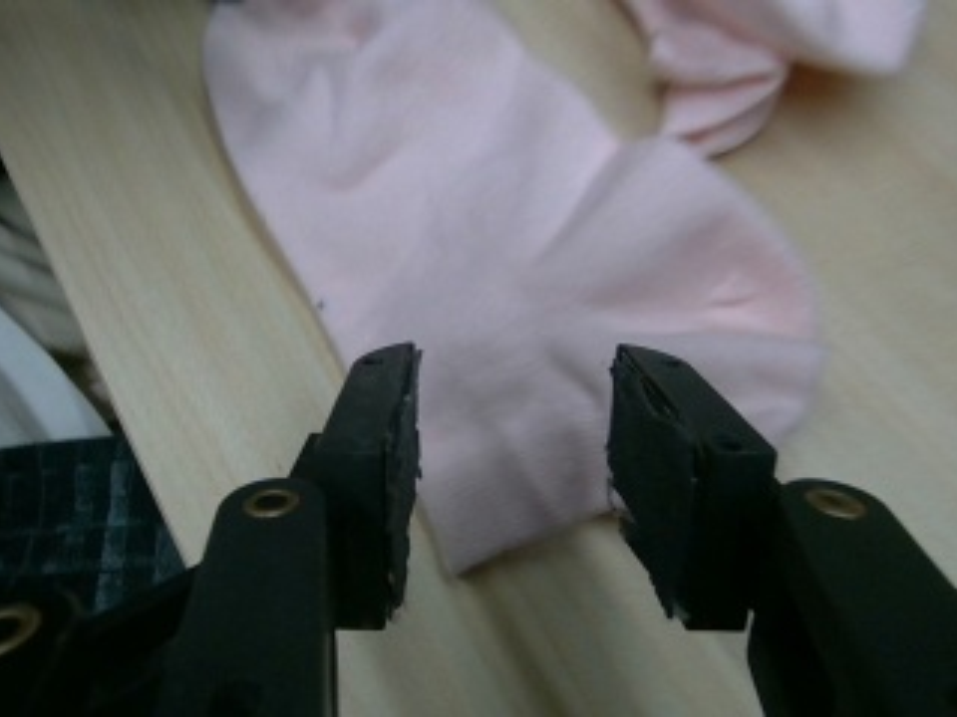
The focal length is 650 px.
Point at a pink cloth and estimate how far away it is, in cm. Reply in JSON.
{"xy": [509, 240], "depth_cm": 14.2}
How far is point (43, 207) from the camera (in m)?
0.162
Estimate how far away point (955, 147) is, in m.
0.156
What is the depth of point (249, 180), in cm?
15.9
